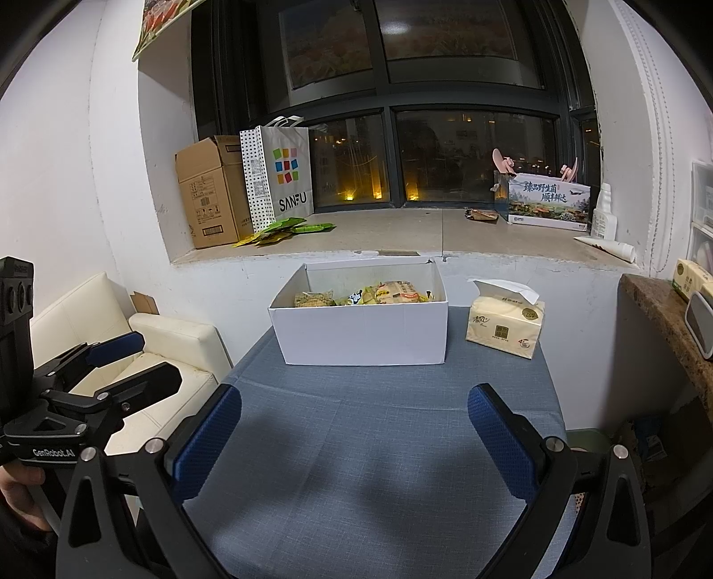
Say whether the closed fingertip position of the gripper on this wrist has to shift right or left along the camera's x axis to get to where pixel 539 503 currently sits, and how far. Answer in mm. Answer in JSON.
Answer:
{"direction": "right", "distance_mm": 47}

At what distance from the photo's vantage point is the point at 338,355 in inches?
18.00

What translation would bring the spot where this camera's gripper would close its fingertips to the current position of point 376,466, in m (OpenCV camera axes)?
(0.030, 0.158, 0.166)

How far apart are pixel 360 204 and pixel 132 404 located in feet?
3.688

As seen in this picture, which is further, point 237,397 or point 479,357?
point 479,357

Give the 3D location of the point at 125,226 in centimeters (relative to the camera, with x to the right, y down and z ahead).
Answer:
(-95.9, -34.8, 83.2)

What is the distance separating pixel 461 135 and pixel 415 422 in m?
1.003

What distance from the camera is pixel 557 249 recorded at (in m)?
0.512

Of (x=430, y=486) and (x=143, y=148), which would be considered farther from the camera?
(x=143, y=148)

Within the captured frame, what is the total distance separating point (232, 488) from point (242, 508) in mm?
33

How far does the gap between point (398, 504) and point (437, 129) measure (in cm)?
112.0

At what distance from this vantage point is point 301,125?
3.200ft

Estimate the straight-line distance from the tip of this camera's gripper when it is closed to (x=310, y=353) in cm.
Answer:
34.6

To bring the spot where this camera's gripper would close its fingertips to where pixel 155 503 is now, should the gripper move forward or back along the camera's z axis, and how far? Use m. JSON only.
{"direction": "back", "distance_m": 0.087}

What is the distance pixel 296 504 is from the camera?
0.256 m

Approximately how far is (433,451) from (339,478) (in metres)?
0.122

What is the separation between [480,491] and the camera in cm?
23.7

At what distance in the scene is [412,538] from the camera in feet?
0.674

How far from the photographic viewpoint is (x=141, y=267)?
92.1cm

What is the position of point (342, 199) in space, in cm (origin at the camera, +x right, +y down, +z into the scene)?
(-3.9, -47.2, 112.7)

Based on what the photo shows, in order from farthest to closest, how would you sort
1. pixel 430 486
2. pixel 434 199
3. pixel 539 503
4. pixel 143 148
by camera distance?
pixel 434 199
pixel 143 148
pixel 430 486
pixel 539 503

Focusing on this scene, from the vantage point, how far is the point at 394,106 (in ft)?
2.713

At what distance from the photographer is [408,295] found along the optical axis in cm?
46.0

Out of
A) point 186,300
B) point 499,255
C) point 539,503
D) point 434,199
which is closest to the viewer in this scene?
point 539,503

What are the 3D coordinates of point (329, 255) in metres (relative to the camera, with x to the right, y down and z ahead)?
(-0.052, -0.123, 0.633)

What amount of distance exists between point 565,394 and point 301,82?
5.334 feet

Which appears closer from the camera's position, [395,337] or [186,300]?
[395,337]
